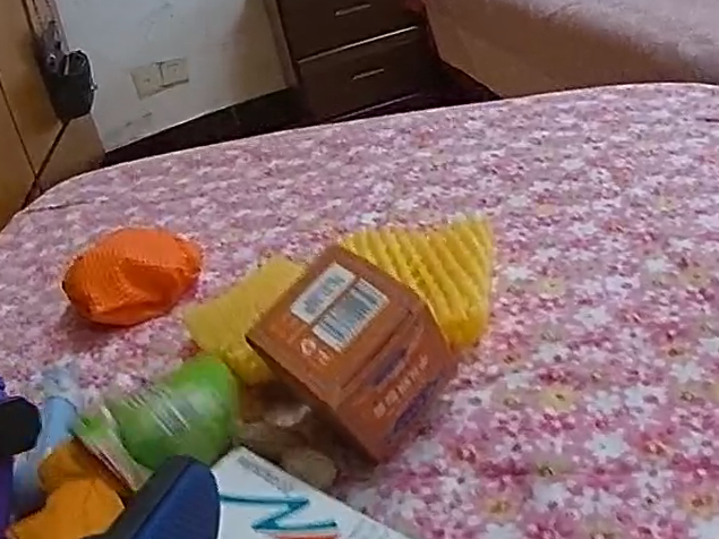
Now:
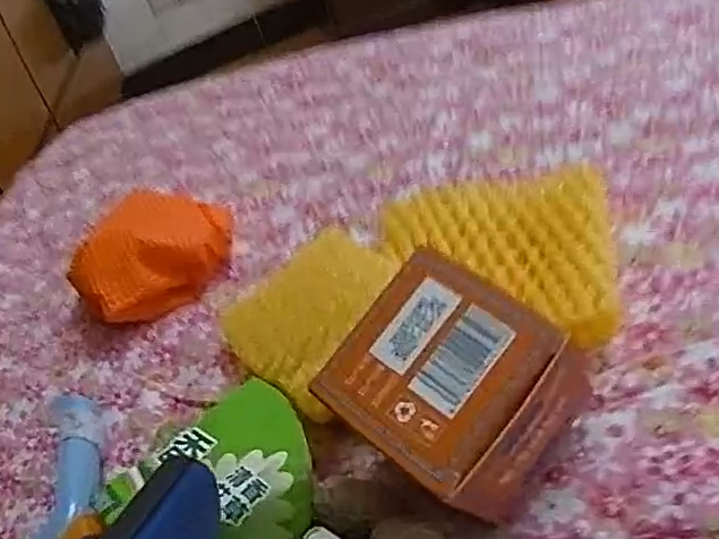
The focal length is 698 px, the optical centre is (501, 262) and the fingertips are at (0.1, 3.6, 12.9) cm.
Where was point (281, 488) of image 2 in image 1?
[217, 418]
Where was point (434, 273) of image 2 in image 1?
[339, 261]
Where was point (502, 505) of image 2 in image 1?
[381, 443]
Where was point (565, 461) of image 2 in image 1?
[433, 421]
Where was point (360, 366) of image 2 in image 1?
[281, 319]
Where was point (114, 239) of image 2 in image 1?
[105, 255]
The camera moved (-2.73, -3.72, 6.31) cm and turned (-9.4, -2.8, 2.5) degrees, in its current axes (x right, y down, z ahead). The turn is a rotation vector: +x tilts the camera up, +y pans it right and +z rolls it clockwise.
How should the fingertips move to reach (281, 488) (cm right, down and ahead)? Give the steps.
In image 1: (217, 418)
Lens distortion: large, but it has little effect on this depth
Corrected for the turn = (217, 418) rotated by (9.4, 2.8, -2.5) degrees = (266, 310)
Disparity in y = 310 - 488 = -178 px
Pixels from centre = 310 - 262 = 48 px
Depth = (focal length * move down - pixels from centre * move ahead) / disparity = (698 * (-3.72) - 48 * 6.31) / (-178) = (-2596.56 - 302.88) / (-178) = -2899.44 / (-178) = 16.3 cm
Right of the camera ≈ -5.6 cm
Down from the camera ≈ 5.7 cm
Offset = (right, down, depth) - fingertips = (-5.6, 5.7, 16.3) - (0.1, 3.6, 12.9) = (-5.7, 2.1, 3.4) cm
Would closing now pinch that exact spot? no
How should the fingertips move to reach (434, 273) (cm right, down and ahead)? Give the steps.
In image 1: (339, 261)
Lens distortion: small
Corrected for the turn = (339, 261) rotated by (9.4, 2.8, -2.5) degrees = (370, 152)
Disparity in y = 152 - 273 = -121 px
Pixels from centre = 152 - 262 = -110 px
Depth = (focal length * move down - pixels from centre * move ahead) / disparity = (698 * (-3.72) - (-110) * 6.31) / (-121) = (-2596.56 - (-694.1)) / (-121) = -1902.46 / (-121) = 15.7 cm
Right of the camera = (x - centre x) * depth / focal length = (434 - 501) * 15.7 / 698 = -1.5 cm
Down from the camera = (y - centre y) * depth / focal length = (273 - 262) * 15.7 / 698 = 0.2 cm
Offset = (right, down, depth) - fingertips = (-1.5, 0.2, 15.7) - (0.1, 3.6, 12.9) = (-1.6, -3.4, 2.8) cm
Would closing now pinch that exact spot? no
